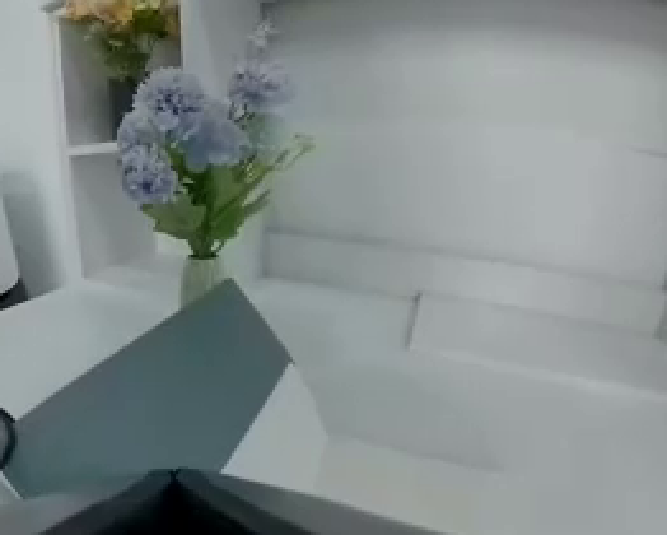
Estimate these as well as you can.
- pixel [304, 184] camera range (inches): 27.9
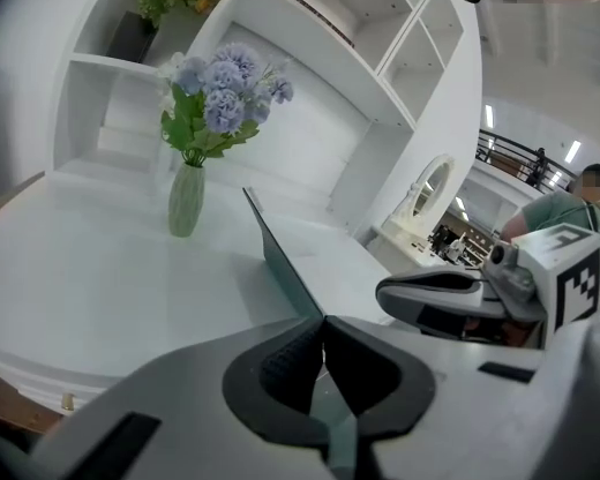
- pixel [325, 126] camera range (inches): 25.1
